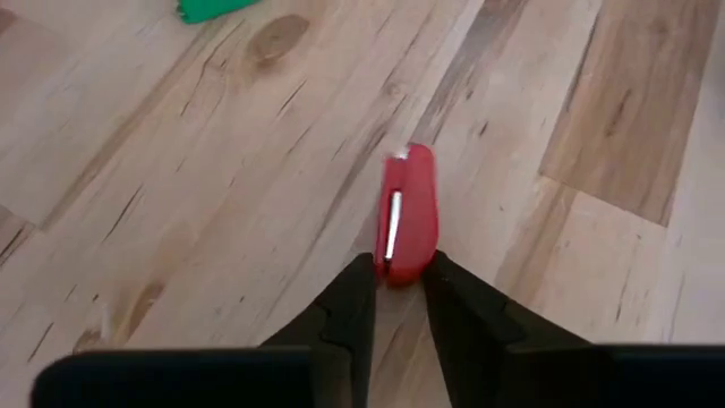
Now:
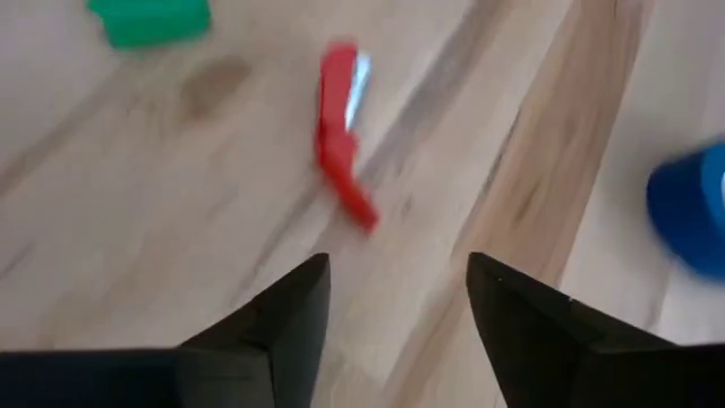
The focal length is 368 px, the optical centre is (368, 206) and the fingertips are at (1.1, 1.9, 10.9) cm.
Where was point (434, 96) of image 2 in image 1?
[498, 17]
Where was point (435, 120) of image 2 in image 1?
[504, 38]
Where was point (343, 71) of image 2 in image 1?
out of view
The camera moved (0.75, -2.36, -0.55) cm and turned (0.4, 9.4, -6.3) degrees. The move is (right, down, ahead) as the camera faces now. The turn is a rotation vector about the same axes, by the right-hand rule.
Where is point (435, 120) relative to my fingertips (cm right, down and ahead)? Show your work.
Match in image 1: (504, 38)
Lens distortion: small
Corrected for the turn = (504, 38) rotated by (-0.4, -9.4, 6.3) degrees = (455, 61)
Parallax in y = 61 - 120 = -59 px
Pixels from centre = 61 - 206 = -145 px
Depth = (focal length * move down - pixels from centre * move ahead) / parallax = (368 * (-2.36) - (-145) * (-0.55)) / (-59) = (-868.48 - 79.75) / (-59) = -948.23 / (-59) = 16.1 cm
Right of the camera = (x - centre x) * depth / focal length = (435 - 368) * 16.1 / 368 = 2.9 cm
Down from the camera = (y - centre y) * depth / focal length = (120 - 206) * 16.1 / 368 = -3.8 cm
Offset = (right, down, depth) - fingertips = (2.9, -3.8, 16.1) - (1.1, 1.9, 10.9) = (1.8, -5.7, 5.2) cm
If I closed now, would that point be between the fingertips? no
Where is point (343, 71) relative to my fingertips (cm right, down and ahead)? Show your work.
Match in image 1: out of view, so can't triangulate
Depth by eye ~ 14.6 cm
Right of the camera = (x - centre x) * depth / focal length = (343 - 368) * 14.6 / 368 = -1.0 cm
Down from the camera = (y - centre y) * depth / focal length = (71 - 206) * 14.6 / 368 = -5.4 cm
Offset = (right, down, depth) - fingertips = (-1.0, -5.4, 14.6) - (1.1, 1.9, 10.9) = (-2.1, -7.3, 3.7) cm
If I closed now, would that point be between the fingertips? no
